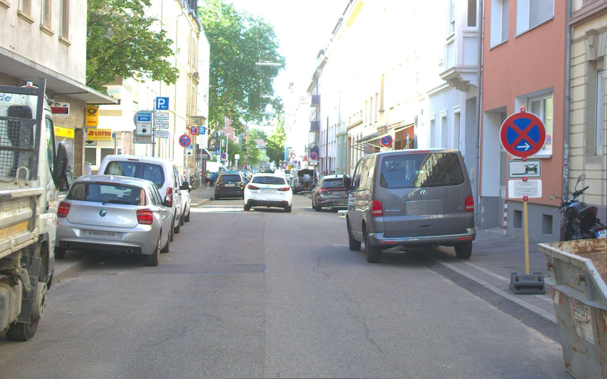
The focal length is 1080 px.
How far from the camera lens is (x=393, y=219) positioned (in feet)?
60.0

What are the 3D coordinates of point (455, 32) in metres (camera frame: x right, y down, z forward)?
(5.08, -5.04, 35.69)

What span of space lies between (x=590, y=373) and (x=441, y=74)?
30540 millimetres

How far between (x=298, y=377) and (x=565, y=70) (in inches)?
581

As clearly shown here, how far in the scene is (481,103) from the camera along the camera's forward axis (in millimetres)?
31117

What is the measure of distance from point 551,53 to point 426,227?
6.20 meters

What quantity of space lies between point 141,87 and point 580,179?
30189 mm

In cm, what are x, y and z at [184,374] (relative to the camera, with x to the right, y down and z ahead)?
(-89, 144, 827)

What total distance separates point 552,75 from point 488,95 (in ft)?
19.4

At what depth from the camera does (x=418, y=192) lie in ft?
60.2

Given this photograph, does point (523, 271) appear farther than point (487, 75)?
No

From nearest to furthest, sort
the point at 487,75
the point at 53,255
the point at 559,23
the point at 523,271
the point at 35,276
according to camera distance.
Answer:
the point at 35,276, the point at 53,255, the point at 523,271, the point at 559,23, the point at 487,75

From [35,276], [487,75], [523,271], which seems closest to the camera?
[35,276]

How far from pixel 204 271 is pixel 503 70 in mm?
12800

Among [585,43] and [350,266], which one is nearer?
[350,266]

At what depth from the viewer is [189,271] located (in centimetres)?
1684

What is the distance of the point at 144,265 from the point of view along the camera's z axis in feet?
58.9

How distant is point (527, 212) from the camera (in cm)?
2478

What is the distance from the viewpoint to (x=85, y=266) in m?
16.8

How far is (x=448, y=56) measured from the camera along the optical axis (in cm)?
3654

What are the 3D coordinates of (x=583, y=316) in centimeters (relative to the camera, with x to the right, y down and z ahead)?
(215, 99, 826)

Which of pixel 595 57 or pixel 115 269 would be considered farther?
pixel 595 57

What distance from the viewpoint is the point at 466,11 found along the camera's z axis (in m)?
29.1
